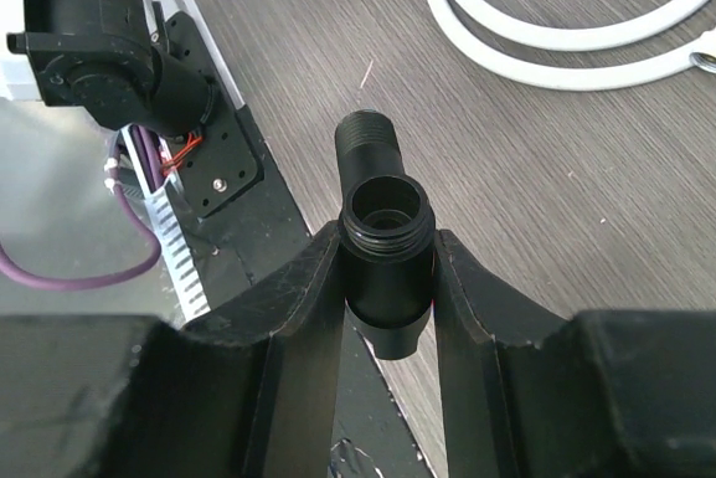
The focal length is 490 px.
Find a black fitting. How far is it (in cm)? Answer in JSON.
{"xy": [386, 217], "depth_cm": 13.2}
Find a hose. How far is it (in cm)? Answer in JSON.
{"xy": [714, 51], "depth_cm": 26.0}
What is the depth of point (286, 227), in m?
0.37
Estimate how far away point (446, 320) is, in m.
0.09
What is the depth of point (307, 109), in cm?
38.8
